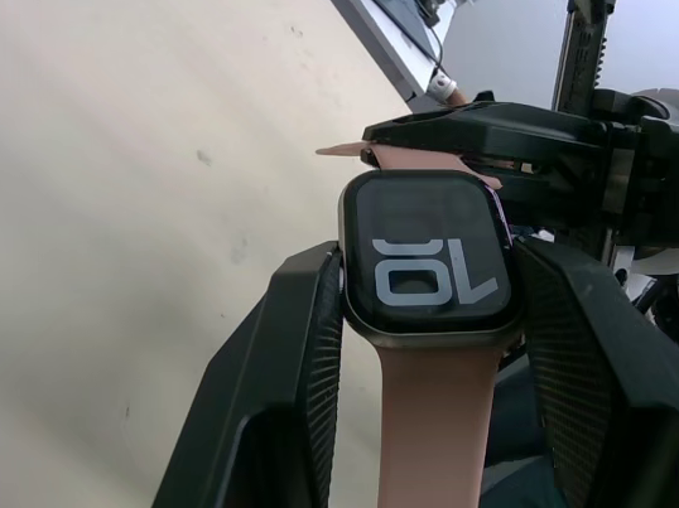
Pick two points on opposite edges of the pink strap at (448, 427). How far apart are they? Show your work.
Actual span ≈ 2.0 cm
Endpoints: (383, 427), (487, 427)
Span in pixels = 487 − 383 = 104 px
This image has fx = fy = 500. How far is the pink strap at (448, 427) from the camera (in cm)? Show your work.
Distance from the camera = focal length × actual span / span in pixels = 500 × 2.0 / 104 = 9.6 cm
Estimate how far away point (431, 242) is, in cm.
9.8
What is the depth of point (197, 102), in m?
0.269
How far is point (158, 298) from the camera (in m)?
0.190
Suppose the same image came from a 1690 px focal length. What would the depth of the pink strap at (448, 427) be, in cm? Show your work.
Distance from the camera = focal length × actual span / span in pixels = 1690 × 2.0 / 104 = 32.5 cm
